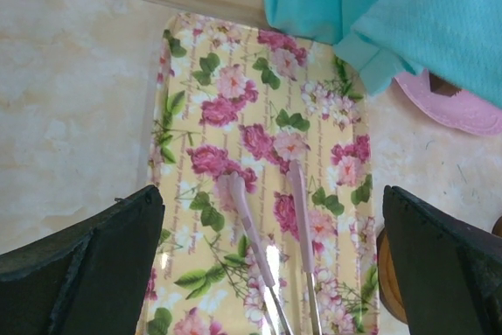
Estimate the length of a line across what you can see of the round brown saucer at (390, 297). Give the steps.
Actual span ≈ 7.3 cm
Opposite edges: (377, 240), (395, 317)
Apparent span = √((395 - 377)² + (317 - 240)²) = 79 px
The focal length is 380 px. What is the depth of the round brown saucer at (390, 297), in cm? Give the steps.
Depth = focal length · actual span / apparent span = 380 · 7.3 / 79 = 35.1 cm
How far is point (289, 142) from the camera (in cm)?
37.0
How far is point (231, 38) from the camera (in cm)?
37.8
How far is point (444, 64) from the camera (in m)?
0.14
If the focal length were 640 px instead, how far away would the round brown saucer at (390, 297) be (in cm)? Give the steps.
Depth = focal length · actual span / apparent span = 640 · 7.3 / 79 = 59.1 cm
